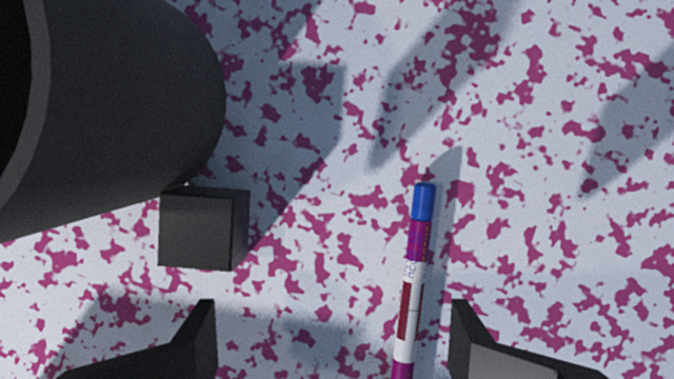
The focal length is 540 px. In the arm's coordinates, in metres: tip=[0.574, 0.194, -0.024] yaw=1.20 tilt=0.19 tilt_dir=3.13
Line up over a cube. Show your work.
Cube: pixel (203, 227)
Going straight down, the gripper lands at: (339, 300)
Gap right in the picture ≈ -0.040 m
Gap up in the picture ≈ 0.029 m
Picture right, in the arm's axes = (cos(yaw), sin(yaw)) = (cos(1.20), sin(1.20)) = (0.362, 0.932)
Picture up, in the arm's axes = (-sin(yaw), cos(yaw)) = (-0.932, 0.362)
Move = gap right × picture right + gap up × picture up = -0.040 × (0.362, 0.932) + 0.029 × (-0.932, 0.362) = (-0.042, -0.027) m
Target = tip + move = (0.574, 0.194) + (-0.042, -0.027) = (0.532, 0.167) m
Distance to move = √((-0.042)² + (-0.027)²) = 0.050 m
Lined up to begin with (within 0.02 m)? 0.050 ≥ 0.02, so no
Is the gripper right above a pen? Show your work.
Pen: pixel (413, 280)
Going straight down, the gripper lands at: (339, 300)
Gap right in the picture ≈ 0.025 m
Gap up in the picture ≈ 0.010 m
Picture right, in the arm's axes = (cos(yaw), sin(yaw)) = (cos(1.20), sin(1.20)) = (0.362, 0.932)
Picture up, in the arm's axes = (-sin(yaw), cos(yaw)) = (-0.932, 0.362)
Move = gap right × picture right + gap up × picture up = 0.025 × (0.362, 0.932) + 0.010 × (-0.932, 0.362) = (0.000, 0.027) m
Target = tip + move = (0.574, 0.194) + (0.000, 0.027) = (0.574, 0.221) m
Distance to move = √(0.000² + 0.027²) = 0.027 m
Lined up (within 0.02 m)? 0.027 ≥ 0.02, so no
